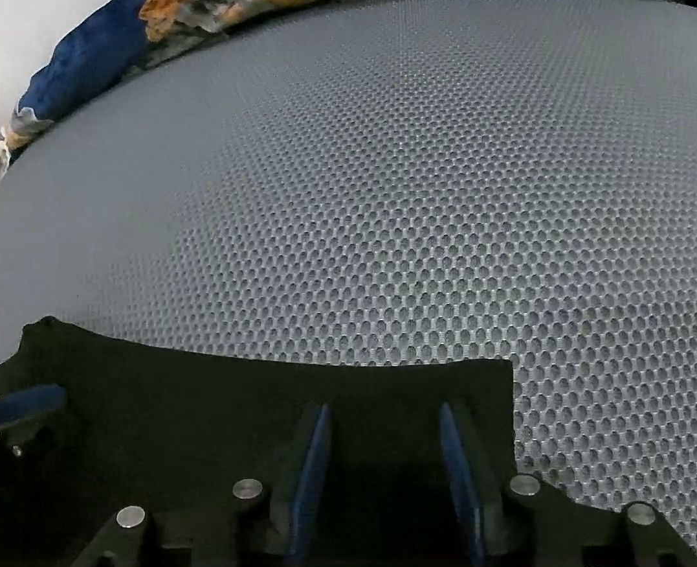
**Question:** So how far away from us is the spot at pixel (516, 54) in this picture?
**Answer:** The spot at pixel (516, 54) sits about 0.223 m away.

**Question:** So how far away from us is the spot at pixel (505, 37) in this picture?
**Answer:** The spot at pixel (505, 37) sits about 0.236 m away.

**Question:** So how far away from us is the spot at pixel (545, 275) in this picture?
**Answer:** The spot at pixel (545, 275) sits about 0.146 m away.

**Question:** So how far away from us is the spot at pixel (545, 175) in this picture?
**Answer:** The spot at pixel (545, 175) sits about 0.168 m away.

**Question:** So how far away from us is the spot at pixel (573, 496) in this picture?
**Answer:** The spot at pixel (573, 496) sits about 0.105 m away.

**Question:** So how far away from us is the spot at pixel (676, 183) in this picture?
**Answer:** The spot at pixel (676, 183) sits about 0.146 m away.

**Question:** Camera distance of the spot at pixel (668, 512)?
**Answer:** 0.088 m, roughly.

